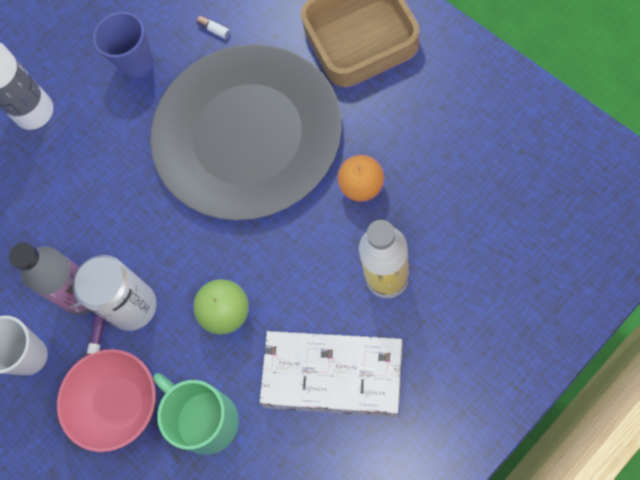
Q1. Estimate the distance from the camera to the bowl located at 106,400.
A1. 105.0 cm

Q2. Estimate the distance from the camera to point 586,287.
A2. 102.9 cm

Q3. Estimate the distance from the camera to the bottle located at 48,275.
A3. 97.0 cm

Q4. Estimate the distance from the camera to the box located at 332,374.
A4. 99.0 cm

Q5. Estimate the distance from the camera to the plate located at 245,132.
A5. 115.0 cm

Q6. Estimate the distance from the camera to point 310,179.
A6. 110.3 cm

